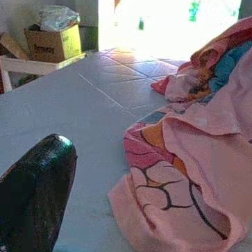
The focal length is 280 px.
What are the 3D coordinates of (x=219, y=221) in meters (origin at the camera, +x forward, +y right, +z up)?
(0.178, 0.062, -0.063)

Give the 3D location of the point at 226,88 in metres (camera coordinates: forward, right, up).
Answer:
(0.327, 0.120, 0.045)

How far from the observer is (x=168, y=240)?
169 mm

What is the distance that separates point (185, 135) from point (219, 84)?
0.454ft

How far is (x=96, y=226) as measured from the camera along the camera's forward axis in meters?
0.186

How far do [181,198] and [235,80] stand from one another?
18.9 centimetres

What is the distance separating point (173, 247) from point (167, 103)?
0.985ft

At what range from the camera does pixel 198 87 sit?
17.02 inches

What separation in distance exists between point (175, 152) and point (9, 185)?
0.653 ft

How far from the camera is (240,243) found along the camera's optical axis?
0.188 m

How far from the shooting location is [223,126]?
0.285 m

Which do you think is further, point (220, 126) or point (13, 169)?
point (220, 126)

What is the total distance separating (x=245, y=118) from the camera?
30.2cm

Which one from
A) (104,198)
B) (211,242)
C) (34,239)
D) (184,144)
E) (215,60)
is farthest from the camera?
(215,60)

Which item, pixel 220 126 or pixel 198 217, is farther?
pixel 220 126

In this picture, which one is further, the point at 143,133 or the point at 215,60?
the point at 215,60

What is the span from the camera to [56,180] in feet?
0.273

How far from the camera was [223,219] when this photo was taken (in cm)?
18.0

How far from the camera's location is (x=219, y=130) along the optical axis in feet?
0.884

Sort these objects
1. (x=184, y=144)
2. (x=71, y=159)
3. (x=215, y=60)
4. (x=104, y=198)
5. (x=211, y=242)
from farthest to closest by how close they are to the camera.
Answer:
(x=215, y=60) → (x=184, y=144) → (x=104, y=198) → (x=211, y=242) → (x=71, y=159)

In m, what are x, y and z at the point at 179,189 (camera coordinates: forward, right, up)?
(0.216, 0.042, -0.050)

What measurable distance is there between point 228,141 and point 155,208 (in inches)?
4.52

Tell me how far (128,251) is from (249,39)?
323 mm
